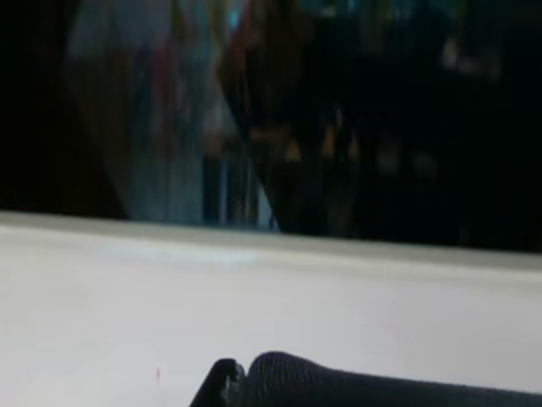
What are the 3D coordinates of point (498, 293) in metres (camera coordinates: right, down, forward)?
(0.285, 0.113, 0.684)

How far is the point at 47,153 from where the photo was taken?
72.9cm

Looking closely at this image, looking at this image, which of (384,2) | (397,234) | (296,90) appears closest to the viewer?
(384,2)

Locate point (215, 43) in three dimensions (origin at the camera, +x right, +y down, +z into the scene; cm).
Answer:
(-7.0, -19.9, 66.4)

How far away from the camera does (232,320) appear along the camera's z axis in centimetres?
73.4

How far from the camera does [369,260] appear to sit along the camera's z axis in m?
0.700

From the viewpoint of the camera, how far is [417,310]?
2.304 feet

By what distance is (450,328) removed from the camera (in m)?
0.706

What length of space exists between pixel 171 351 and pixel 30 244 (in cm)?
24.6

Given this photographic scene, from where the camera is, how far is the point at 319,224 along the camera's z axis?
722 millimetres

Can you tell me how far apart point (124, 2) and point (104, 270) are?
35.2 centimetres

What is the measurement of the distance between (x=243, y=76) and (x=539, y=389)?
56.6cm

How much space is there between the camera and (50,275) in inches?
29.10

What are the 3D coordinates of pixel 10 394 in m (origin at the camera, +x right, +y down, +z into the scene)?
(-0.404, 0.296, 0.816)

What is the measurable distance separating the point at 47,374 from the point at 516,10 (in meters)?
0.801

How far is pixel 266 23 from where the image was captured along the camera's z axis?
65.1 centimetres

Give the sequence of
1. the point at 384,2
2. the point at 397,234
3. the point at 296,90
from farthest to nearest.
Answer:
the point at 397,234
the point at 296,90
the point at 384,2

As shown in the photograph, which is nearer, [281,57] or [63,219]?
[281,57]

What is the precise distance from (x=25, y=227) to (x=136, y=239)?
163mm

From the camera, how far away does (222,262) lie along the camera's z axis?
707 millimetres

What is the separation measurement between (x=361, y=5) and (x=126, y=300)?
1.610ft

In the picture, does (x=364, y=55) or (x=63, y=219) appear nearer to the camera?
(x=364, y=55)
